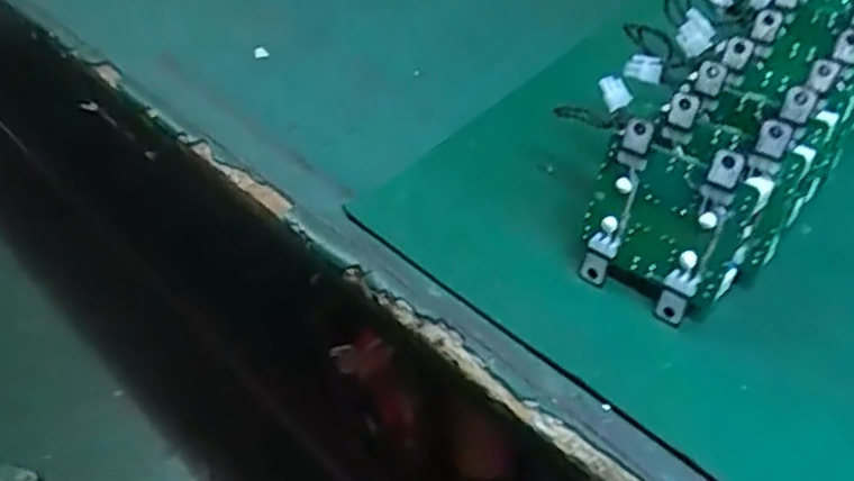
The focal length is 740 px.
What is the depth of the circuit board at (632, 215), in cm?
39.9
